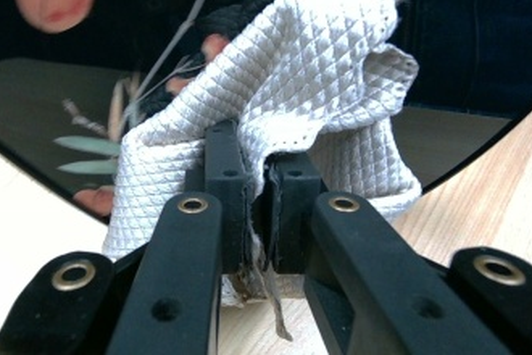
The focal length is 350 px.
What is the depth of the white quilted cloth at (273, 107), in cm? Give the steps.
Physical size ≈ 7.3 cm
Endpoints: (136, 127), (407, 88)
Size in pixels = √((407 − 136)² + (127 − 88)²) = 274 px
Distance = focal length × physical size / size in pixels = 350 × 7.3 / 274 = 9.3 cm
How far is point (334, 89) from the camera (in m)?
0.087
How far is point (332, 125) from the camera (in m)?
0.091
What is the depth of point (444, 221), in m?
0.166
